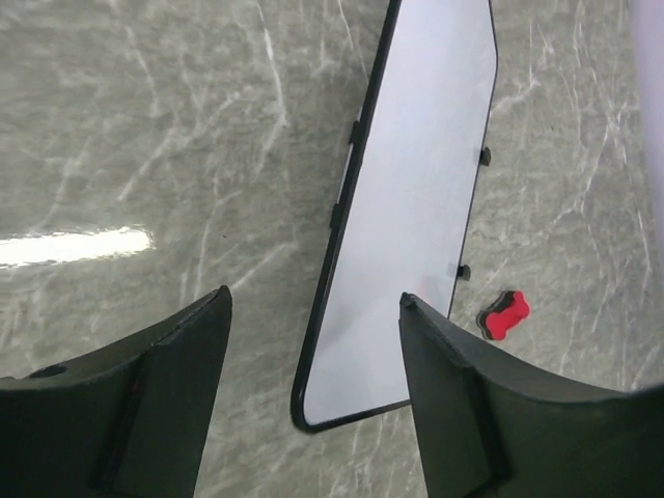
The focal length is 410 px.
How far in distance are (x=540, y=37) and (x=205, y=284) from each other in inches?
22.98

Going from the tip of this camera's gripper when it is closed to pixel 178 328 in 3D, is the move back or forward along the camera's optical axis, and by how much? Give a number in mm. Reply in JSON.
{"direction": "back", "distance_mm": 47}

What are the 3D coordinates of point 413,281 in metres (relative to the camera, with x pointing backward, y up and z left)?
(-0.321, -0.024, -0.065)

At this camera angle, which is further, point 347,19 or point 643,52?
point 643,52

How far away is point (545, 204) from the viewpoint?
22.46 inches

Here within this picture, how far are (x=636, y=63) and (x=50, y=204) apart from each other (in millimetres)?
873

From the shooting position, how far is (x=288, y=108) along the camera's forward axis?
426 millimetres

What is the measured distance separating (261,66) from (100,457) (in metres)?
0.416

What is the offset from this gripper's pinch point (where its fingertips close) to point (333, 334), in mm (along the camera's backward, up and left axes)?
(-60, -25, -7)

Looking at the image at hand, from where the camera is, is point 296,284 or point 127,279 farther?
point 296,284

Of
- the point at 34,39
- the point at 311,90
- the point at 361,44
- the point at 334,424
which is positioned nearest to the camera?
the point at 334,424

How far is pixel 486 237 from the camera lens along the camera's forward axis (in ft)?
1.716

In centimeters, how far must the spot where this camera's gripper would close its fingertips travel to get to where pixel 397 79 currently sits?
15.8

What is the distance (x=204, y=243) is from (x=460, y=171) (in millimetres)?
263

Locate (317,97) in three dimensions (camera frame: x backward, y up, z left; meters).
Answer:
(-0.440, 0.168, 0.014)

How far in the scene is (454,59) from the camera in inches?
13.40

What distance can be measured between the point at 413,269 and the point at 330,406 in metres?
0.136

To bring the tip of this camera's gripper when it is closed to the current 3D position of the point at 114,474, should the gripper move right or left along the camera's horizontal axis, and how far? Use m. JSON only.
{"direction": "left", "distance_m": 0.034}

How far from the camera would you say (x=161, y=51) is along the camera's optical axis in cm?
37.9

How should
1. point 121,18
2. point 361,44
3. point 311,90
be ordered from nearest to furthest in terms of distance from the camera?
point 121,18, point 311,90, point 361,44

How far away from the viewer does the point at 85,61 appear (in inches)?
13.90

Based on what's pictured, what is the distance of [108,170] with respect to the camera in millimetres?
355

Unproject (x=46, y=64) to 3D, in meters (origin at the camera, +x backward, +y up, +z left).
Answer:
(-0.341, 0.159, 0.242)

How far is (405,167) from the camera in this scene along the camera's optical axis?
272mm

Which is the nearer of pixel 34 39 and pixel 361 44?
pixel 34 39

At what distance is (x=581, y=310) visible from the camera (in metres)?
0.589

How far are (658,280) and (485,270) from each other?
0.381 meters
